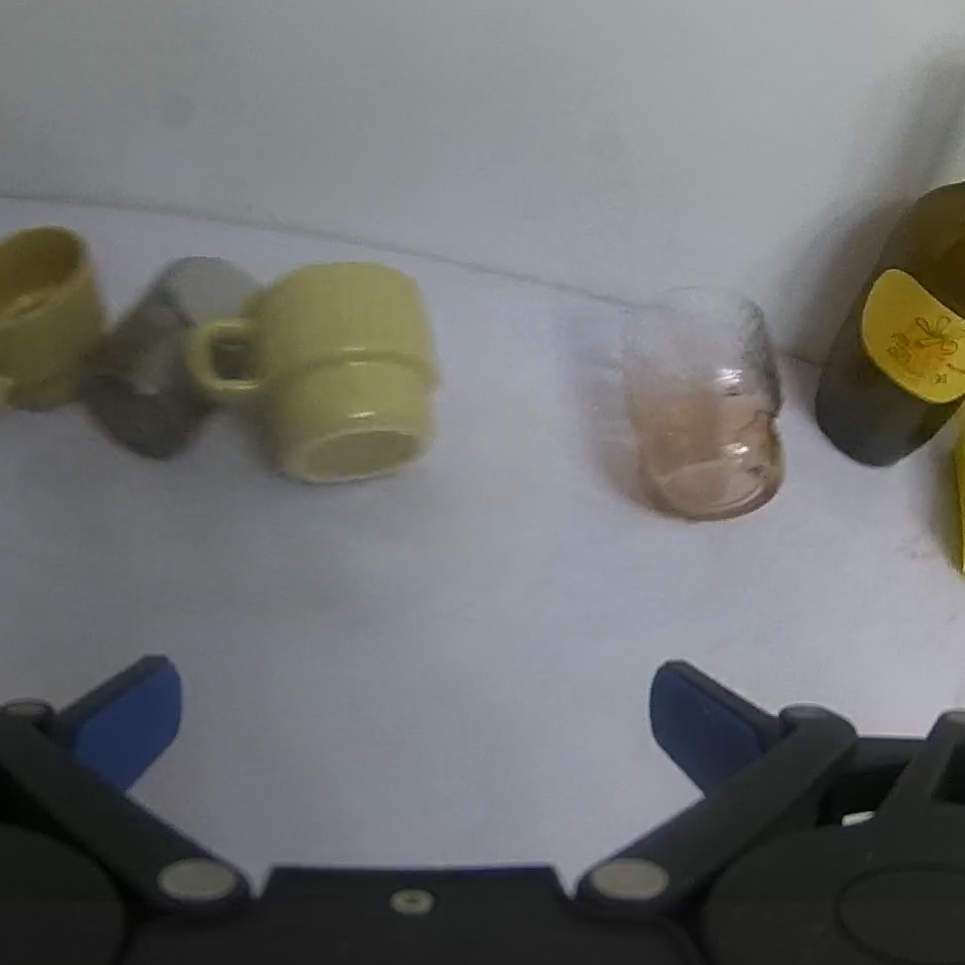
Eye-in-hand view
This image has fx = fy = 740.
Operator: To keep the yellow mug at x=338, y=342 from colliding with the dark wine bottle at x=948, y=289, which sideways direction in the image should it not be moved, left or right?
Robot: Right
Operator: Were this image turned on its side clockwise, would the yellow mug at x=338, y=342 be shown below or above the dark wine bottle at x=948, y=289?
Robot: Above
